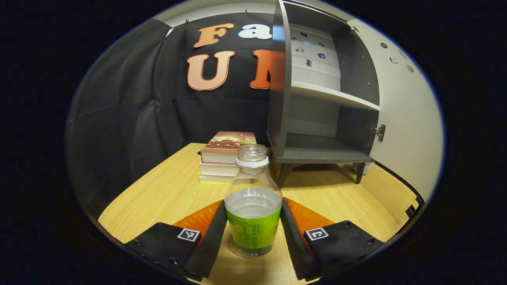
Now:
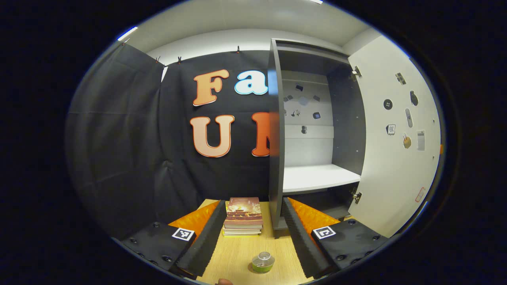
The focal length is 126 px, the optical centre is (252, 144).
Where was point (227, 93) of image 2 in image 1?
[230, 37]
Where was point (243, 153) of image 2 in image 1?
[240, 85]
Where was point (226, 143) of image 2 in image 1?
[222, 75]
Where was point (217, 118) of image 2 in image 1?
[216, 54]
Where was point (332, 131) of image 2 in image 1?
[338, 72]
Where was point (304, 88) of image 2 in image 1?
[308, 35]
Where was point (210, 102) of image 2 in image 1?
[211, 43]
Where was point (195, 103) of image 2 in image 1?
[195, 45]
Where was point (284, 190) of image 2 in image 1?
[292, 82]
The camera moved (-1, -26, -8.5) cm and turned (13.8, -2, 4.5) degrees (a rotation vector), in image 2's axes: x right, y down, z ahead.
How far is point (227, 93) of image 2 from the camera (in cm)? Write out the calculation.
Match in image 1: (230, 37)
Lens distortion: too large to triangulate
Estimated depth ≈ 80.9 cm
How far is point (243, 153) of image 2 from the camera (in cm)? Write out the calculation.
Match in image 1: (240, 85)
Lens distortion: too large to triangulate
Estimated depth ≈ 81.8 cm
